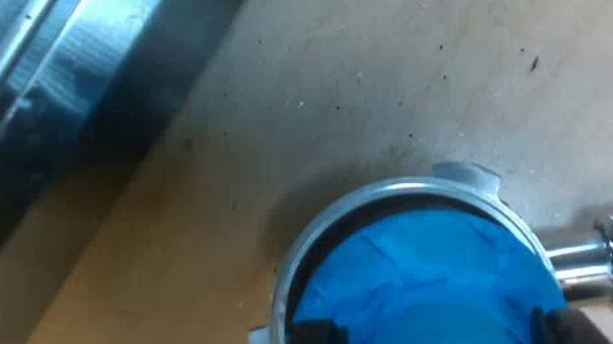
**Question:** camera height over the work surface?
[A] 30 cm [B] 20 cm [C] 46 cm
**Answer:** [B] 20 cm

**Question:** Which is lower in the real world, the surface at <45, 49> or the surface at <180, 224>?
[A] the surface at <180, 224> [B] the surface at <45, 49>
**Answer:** [A] the surface at <180, 224>

